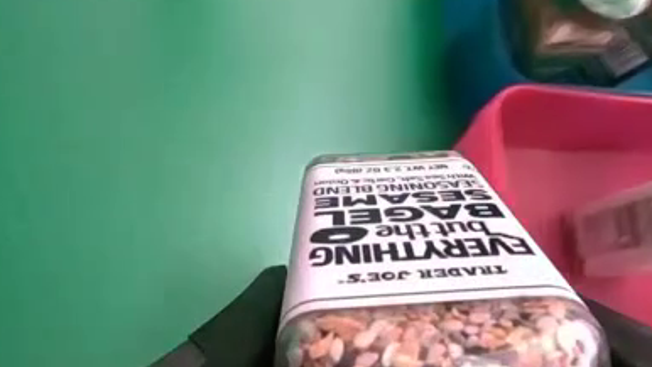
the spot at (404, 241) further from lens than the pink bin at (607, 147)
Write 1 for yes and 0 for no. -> 0
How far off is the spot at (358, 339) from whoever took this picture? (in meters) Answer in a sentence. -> Seen from the camera, the spot at (358, 339) lies at a depth of 0.068 m.
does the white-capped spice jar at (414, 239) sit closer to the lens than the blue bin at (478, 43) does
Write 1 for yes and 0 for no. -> 1
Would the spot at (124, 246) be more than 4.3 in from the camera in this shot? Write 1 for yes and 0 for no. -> 1
